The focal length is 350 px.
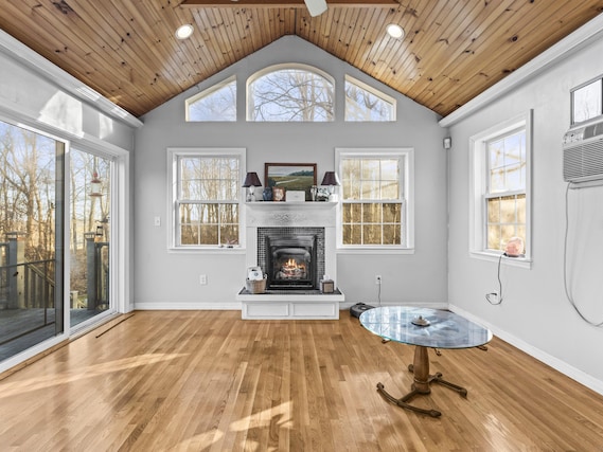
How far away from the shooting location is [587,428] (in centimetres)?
202

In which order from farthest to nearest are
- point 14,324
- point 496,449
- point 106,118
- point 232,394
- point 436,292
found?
point 436,292, point 106,118, point 14,324, point 232,394, point 496,449

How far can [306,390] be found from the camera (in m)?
2.44

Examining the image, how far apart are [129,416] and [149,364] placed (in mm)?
810

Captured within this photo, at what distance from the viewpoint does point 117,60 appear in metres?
3.35

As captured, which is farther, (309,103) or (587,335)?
(309,103)

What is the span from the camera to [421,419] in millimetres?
2084

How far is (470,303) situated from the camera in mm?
4137

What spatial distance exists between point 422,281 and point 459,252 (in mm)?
618

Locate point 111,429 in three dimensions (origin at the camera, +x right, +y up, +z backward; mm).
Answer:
(-1071, -1148, -1971)

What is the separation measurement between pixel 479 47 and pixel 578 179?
143 centimetres

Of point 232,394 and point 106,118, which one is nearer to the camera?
point 232,394

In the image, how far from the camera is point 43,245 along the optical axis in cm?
317

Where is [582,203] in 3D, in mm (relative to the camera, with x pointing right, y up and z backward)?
(2052, 162, -2601)

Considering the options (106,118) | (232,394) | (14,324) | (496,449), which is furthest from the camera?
(106,118)

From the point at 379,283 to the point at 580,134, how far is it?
2.75 metres

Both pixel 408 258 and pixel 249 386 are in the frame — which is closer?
pixel 249 386

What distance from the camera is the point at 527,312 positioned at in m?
3.18

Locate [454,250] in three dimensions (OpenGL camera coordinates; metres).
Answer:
(1.94, -0.31, -4.52)

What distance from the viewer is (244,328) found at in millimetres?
3874

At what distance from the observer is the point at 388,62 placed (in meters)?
4.16

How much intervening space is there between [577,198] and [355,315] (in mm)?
2514

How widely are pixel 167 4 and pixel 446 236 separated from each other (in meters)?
4.06
